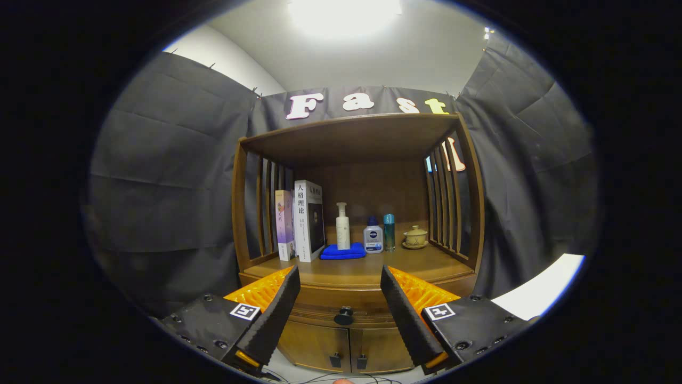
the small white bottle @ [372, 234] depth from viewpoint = 51.9 centimeters
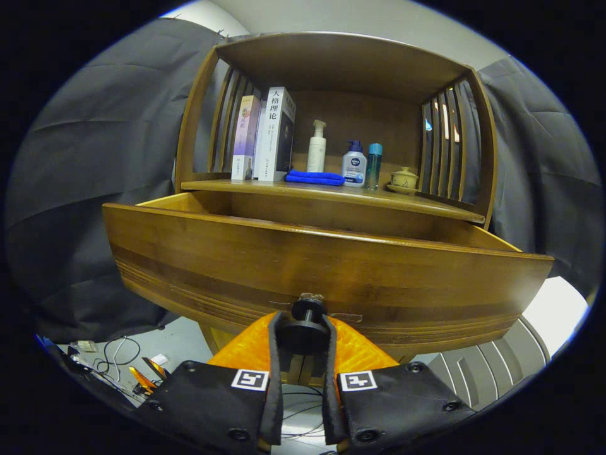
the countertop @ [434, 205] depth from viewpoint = 29.0 centimeters
